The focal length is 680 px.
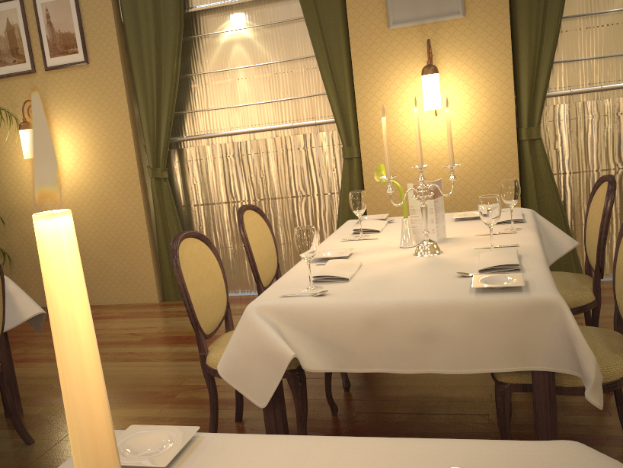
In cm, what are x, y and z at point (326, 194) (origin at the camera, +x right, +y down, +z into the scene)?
(11, -31, 529)

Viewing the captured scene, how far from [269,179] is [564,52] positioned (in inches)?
91.3

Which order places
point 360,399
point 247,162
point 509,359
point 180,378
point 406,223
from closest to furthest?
point 509,359 < point 406,223 < point 360,399 < point 180,378 < point 247,162

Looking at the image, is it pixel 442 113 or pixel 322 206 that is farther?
pixel 322 206

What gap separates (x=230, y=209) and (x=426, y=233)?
295cm

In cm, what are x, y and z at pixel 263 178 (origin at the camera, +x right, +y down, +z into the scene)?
(-39, -44, 541)

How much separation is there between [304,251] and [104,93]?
143 inches

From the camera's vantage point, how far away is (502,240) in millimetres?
2924

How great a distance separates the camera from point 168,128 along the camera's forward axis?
5374 mm

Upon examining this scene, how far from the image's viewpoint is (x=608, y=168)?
15.6 feet

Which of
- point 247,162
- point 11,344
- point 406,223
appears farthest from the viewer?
point 247,162

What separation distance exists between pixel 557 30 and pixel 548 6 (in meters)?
0.17

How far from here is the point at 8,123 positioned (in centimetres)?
569

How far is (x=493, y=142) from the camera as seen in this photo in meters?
4.74

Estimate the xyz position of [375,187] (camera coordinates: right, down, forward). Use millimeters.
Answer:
(472, -344, 5001)

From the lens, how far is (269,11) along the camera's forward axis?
518 cm

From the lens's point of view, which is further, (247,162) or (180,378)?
(247,162)

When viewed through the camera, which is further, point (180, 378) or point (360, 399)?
point (180, 378)

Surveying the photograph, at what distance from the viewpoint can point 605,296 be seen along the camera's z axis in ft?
14.8

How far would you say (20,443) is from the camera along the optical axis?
3.19m

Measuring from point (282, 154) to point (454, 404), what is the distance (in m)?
2.77

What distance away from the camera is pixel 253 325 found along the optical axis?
89.4 inches

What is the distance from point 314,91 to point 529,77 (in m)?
1.56
